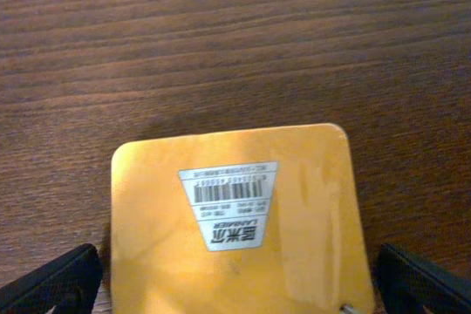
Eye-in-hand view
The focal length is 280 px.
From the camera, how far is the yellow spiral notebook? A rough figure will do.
3 inches
